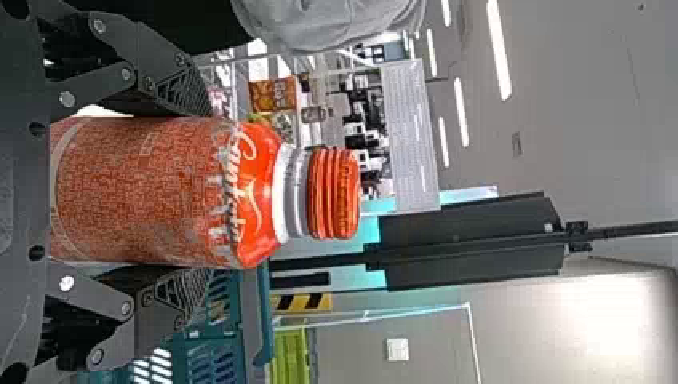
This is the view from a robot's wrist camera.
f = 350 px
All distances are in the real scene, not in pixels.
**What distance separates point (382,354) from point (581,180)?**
~2.1 metres

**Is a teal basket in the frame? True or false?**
true

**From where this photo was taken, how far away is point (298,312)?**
~2.1 metres

